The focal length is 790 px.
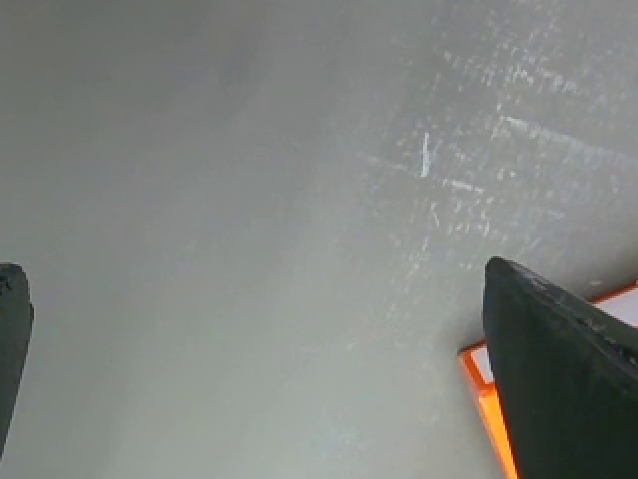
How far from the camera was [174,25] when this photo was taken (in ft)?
0.705

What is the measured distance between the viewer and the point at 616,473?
99mm

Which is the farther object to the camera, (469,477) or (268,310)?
(469,477)

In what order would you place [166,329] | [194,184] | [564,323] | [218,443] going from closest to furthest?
[564,323], [194,184], [166,329], [218,443]

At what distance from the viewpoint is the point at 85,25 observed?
0.211 metres

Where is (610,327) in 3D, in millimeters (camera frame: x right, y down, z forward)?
(40, 12, 112)

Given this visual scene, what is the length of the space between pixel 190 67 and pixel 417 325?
0.114m

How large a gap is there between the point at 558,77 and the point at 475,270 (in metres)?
0.066

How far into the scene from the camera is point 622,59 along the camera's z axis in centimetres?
23.7

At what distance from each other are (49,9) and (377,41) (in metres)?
0.093

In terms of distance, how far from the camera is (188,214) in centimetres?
24.0

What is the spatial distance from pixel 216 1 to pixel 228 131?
1.51 inches

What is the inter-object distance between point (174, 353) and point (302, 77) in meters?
0.101

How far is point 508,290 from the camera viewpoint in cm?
13.8

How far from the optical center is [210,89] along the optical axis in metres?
0.224

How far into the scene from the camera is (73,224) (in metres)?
0.237

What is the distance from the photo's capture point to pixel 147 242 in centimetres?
24.3

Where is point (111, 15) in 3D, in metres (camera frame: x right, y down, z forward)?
(-0.058, -0.063, 0.211)

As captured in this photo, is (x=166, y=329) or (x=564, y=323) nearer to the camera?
(x=564, y=323)

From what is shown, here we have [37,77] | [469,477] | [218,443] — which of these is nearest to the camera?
[37,77]

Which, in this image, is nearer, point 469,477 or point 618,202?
point 618,202

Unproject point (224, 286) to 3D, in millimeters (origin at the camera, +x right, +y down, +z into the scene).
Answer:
(-31, 15, 253)

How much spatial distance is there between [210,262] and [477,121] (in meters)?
0.093
